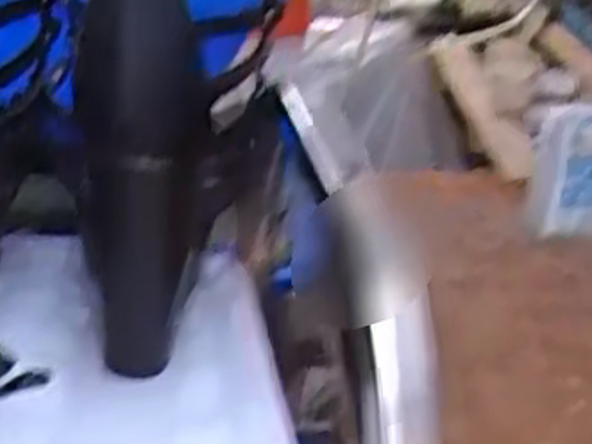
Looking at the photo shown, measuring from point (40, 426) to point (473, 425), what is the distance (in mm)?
261

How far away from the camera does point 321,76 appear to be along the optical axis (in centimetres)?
174.7

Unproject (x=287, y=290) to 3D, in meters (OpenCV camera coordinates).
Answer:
(-0.007, 0.051, 0.845)

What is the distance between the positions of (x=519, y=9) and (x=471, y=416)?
3.258ft

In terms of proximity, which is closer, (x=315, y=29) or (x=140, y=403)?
(x=140, y=403)

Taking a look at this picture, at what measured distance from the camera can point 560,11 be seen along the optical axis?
5.828 ft

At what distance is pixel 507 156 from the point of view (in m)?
1.376

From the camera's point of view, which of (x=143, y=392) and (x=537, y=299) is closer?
(x=143, y=392)

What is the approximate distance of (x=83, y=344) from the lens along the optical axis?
0.676 m

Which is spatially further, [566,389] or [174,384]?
[566,389]

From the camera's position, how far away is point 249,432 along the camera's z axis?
58.9 cm

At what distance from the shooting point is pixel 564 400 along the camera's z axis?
28.92 inches

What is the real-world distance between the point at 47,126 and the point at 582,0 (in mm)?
1416

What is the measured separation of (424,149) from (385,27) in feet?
0.608

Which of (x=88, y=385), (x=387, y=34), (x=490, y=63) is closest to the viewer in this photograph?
(x=88, y=385)

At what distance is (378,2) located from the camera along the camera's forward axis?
1.744 m

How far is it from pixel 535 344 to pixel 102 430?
1.073 ft

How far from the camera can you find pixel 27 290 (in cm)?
74.9

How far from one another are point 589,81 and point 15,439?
1071 mm

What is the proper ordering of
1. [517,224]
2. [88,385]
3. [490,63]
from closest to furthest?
[88,385], [517,224], [490,63]

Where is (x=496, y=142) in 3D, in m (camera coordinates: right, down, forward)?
(0.239, -0.094, 1.368)

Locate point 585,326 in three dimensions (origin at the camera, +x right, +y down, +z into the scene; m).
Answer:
(0.213, 0.077, 0.835)

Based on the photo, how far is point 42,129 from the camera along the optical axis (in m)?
0.661
